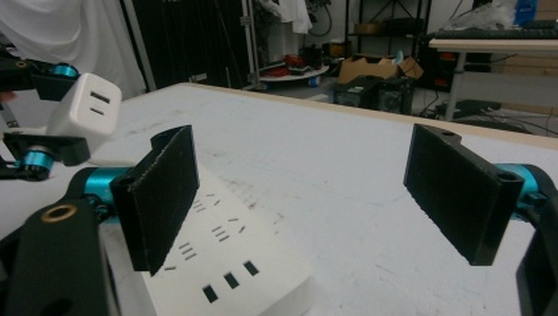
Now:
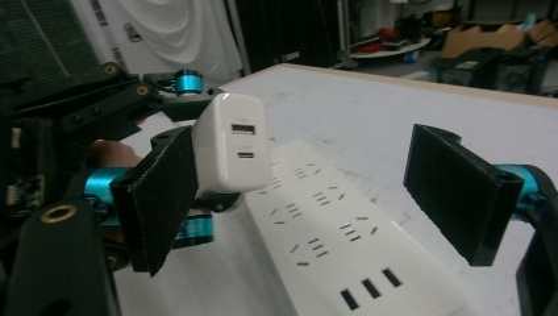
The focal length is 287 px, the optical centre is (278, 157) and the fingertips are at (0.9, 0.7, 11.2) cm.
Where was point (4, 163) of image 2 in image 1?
out of view
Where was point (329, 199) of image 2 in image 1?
[205, 205]
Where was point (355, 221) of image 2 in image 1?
[226, 223]
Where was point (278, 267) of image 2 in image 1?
[144, 276]
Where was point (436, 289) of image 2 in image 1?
[286, 271]
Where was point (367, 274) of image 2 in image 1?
[230, 268]
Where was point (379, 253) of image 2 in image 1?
[243, 249]
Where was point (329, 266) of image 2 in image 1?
[195, 267]
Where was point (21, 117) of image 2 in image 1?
out of view
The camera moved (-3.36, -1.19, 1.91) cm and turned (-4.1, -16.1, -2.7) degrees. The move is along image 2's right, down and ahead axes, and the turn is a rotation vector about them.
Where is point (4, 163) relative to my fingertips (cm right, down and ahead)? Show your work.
In image 1: out of view, so can't triangulate
Estimated depth ≈ 13.0 cm
Right of the camera = (x − centre x) × depth / focal length = (4 − 278) × 13.0 / 287 = -12.4 cm
Down from the camera = (y − centre y) × depth / focal length = (163 − 157) × 13.0 / 287 = 0.3 cm
From the fingertips = (right, down, depth) − fingertips = (-12.4, 0.3, 13.0) − (0.9, 0.7, 11.2) = (-13.3, -0.4, 1.8) cm
If I closed now, would that point be between the fingertips? no
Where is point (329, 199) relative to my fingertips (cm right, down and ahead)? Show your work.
In image 1: (205, 205)
Lens distortion: small
With the camera's turn undone = (205, 205) rotated by (4.1, 16.1, 2.7) degrees = (286, 181)
Parallax in x = 286 − 329 = -43 px
Pixels from centre = 286 − 278 = 8 px
Depth = (focal length × move right − pixels from centre × move ahead) / parallax = (287 × (-3.36) − 8 × 1.91) / (-43) = (-964.32 − 15.28) / (-43) = -979.6 / (-43) = 22.8 cm
Right of the camera = (x − centre x) × depth / focal length = (329 − 278) × 22.8 / 287 = 4.1 cm
Down from the camera = (y − centre y) × depth / focal length = (199 − 157) × 22.8 / 287 = 3.3 cm
From the fingertips = (right, down, depth) − fingertips = (4.1, 3.3, 22.8) − (0.9, 0.7, 11.2) = (3.2, 2.6, 11.6) cm
If I closed now, would that point be between the fingertips? no
